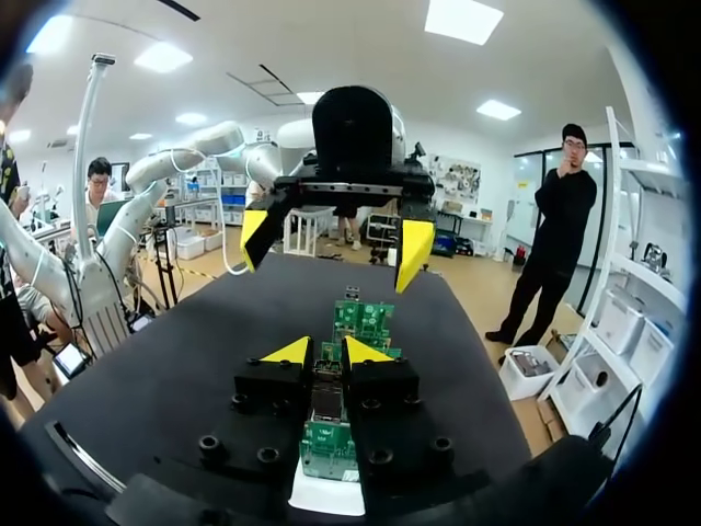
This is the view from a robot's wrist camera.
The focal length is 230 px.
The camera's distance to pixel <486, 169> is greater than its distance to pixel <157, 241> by 2.413 m.
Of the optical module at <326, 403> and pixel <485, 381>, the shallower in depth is the optical module at <326, 403>.
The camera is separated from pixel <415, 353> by 0.371 m.
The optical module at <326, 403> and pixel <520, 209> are 5.158 m apart.
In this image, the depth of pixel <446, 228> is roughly 4.188 m.
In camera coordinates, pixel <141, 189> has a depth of 0.578 m.
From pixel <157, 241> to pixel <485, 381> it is 1.960 m.
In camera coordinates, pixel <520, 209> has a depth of 3.519 m.
